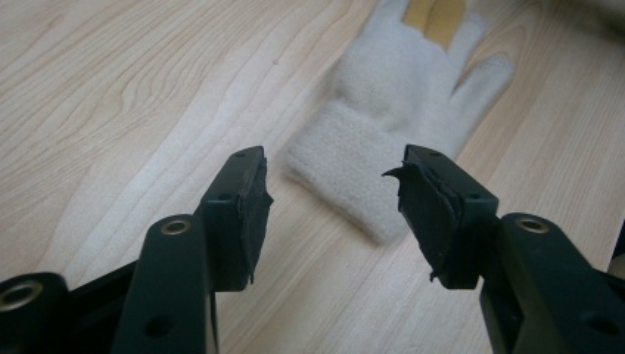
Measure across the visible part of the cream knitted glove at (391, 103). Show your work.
Physical size: about 9.0 cm
Edge pixels: (336, 67), (459, 149)
Size in the image = sqrt((459 - 336)^2 + (149 - 67)^2) = 148 px
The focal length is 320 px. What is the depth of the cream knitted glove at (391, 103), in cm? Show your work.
Depth = focal length * physical size / size in the image = 320 * 9.0 / 148 = 19.5 cm
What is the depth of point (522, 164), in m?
0.205
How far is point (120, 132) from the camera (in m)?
0.177
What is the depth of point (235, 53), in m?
0.207
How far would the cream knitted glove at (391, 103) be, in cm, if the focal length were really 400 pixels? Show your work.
Depth = focal length * physical size / size in the image = 400 * 9.0 / 148 = 24.3 cm
